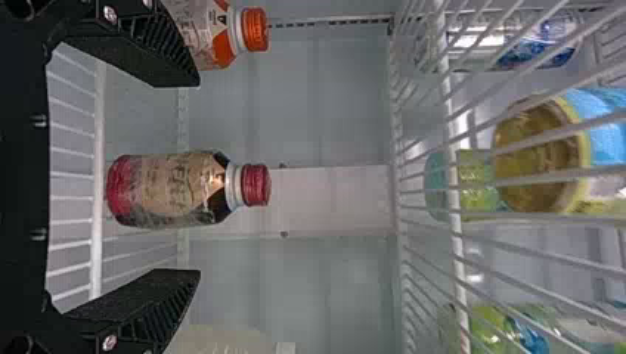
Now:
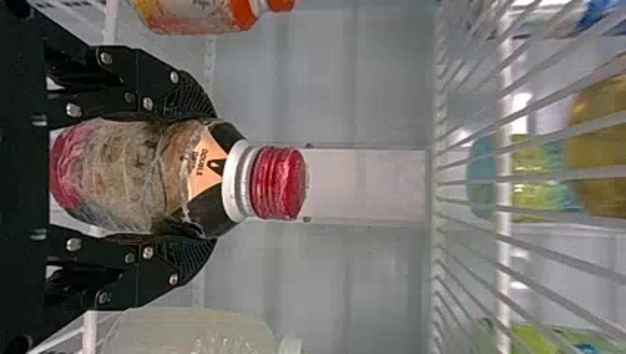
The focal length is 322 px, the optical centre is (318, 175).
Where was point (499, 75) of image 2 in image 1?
[444, 105]
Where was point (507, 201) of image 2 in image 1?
[457, 205]
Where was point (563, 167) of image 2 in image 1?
[494, 177]
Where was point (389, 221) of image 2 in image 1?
[359, 230]
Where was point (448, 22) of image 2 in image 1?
[398, 54]
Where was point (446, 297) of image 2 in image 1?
[415, 291]
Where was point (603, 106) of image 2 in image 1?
[514, 135]
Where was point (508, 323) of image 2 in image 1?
[465, 302]
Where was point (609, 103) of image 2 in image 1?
[517, 134]
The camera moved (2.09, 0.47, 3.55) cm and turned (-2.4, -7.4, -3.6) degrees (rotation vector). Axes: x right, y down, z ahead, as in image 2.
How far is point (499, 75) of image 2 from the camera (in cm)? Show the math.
Match in image 1: (444, 105)
Lens distortion: small
With the camera's turn undone = (444, 105) rotated by (2.4, 7.4, 3.6) degrees = (501, 96)
Shift in y = 96 - 75 = 21 px
Pixels from centre = 96 - 175 = -79 px
Depth = (focal length · move down - pixels from centre · move ahead) / shift = (322 · 0.47 - (-79) · 3.55) / 21 = (151.34 - (-280.45)) / 21 = 431.79 / 21 = 20.6 cm
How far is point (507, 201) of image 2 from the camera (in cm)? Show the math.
Match in image 1: (457, 205)
Lens distortion: small
With the camera's turn undone = (457, 205) rotated by (2.4, 7.4, 3.6) degrees = (507, 204)
Shift in y = 204 - 201 = 3 px, too small to triangulate
Depth by eye ≈ 19.2 cm
